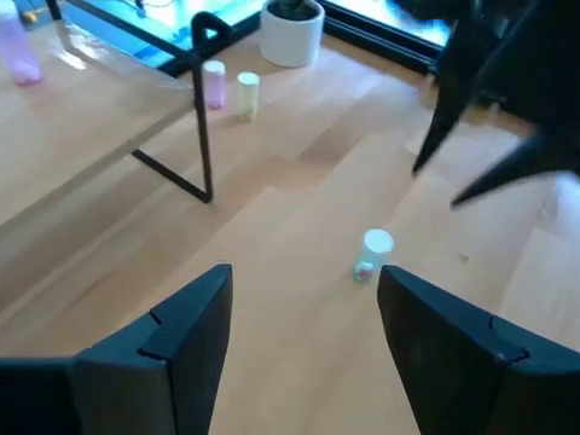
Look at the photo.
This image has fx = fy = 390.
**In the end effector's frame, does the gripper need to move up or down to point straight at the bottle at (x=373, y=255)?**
The gripper should go down.

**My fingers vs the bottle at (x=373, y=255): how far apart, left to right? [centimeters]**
Roughly 8.5 cm right.

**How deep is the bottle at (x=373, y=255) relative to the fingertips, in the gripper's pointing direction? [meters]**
Around 0.230 m to go.

